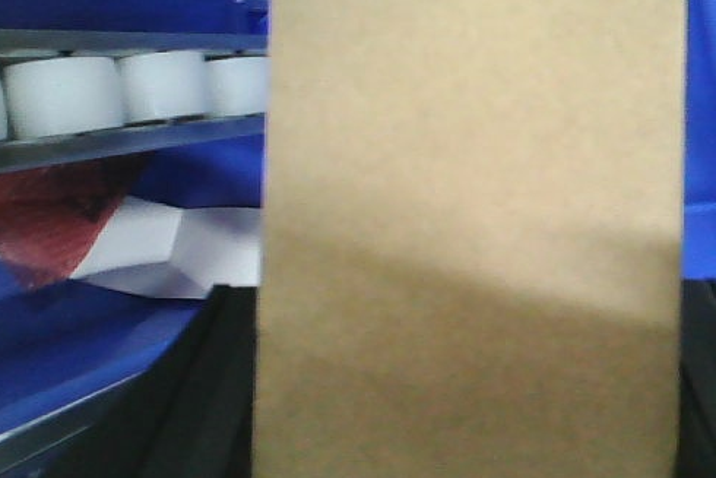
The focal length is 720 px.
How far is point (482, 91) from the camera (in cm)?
8.7
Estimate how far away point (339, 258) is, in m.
0.089
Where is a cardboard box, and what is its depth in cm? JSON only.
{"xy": [475, 98], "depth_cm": 8.7}
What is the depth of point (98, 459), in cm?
6.9
